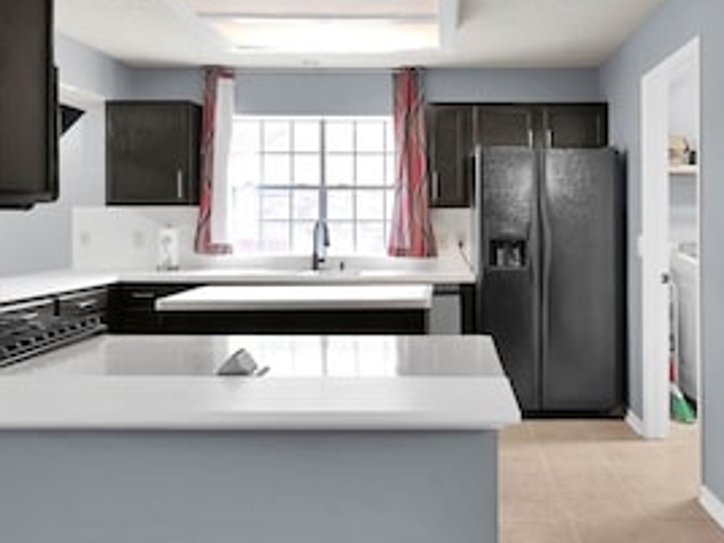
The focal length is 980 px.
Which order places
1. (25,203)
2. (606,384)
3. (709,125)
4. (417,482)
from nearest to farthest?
(417,482)
(25,203)
(709,125)
(606,384)

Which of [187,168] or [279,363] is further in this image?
[187,168]

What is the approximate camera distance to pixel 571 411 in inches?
244

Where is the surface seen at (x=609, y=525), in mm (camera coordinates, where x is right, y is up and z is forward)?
(1043, -1064, 4095)

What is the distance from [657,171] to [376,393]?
3928 mm

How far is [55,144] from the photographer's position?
2923mm

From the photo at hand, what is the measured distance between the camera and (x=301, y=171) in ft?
23.7

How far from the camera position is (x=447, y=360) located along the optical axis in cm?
280

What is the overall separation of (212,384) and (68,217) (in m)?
4.84

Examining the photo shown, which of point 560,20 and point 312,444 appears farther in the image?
point 560,20

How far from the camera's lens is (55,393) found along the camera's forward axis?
2195 mm

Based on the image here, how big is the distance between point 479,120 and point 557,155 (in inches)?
32.4

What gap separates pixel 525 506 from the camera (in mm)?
4382

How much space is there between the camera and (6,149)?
2.65 metres

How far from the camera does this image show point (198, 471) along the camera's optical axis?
2.09 metres

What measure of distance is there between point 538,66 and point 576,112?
469mm

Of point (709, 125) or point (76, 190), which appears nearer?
point (709, 125)

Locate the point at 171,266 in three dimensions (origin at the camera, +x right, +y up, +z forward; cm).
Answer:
(-131, 4, 689)

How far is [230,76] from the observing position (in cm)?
693

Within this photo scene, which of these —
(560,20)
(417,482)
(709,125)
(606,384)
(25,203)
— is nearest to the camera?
(417,482)

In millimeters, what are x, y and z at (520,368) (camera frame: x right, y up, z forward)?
(1008, -613, 6175)

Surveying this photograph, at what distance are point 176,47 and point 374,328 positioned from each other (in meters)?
2.59

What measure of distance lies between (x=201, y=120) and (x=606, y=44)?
2841mm
